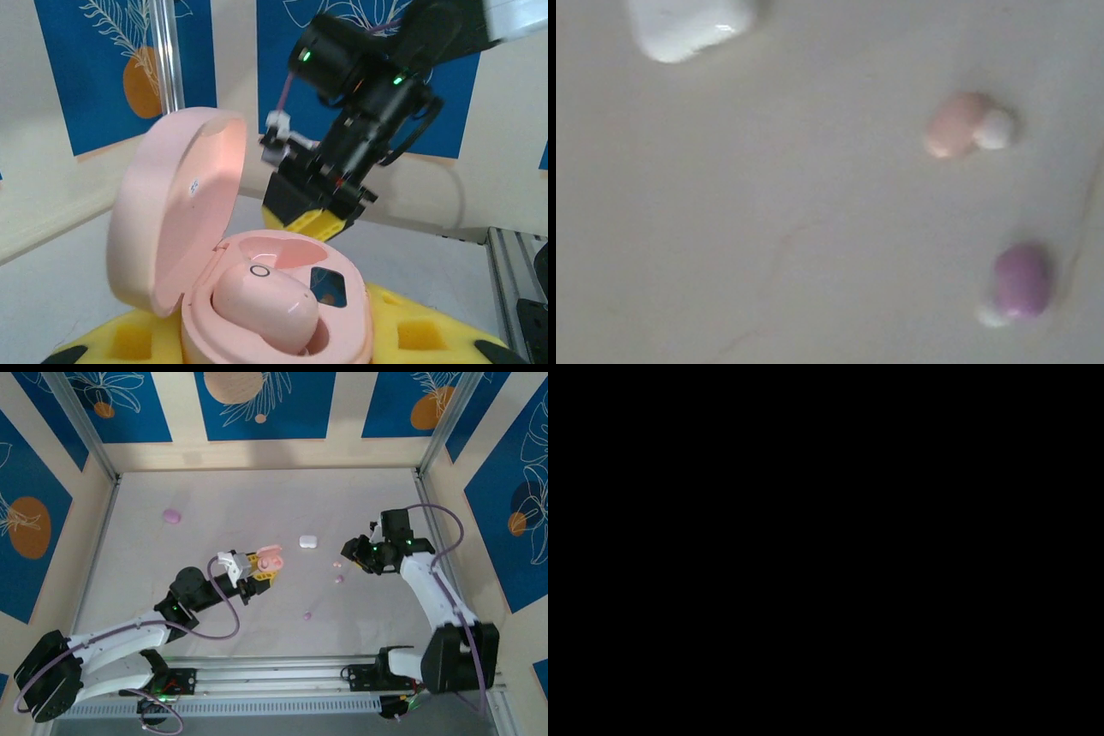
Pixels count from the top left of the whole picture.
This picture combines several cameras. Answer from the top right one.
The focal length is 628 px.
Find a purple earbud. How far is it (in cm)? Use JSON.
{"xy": [1020, 280], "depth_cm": 18.7}
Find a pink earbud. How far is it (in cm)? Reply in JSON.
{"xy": [958, 124], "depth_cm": 19.3}
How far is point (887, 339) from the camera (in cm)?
23.0
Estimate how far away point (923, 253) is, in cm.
21.6
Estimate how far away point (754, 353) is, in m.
0.269
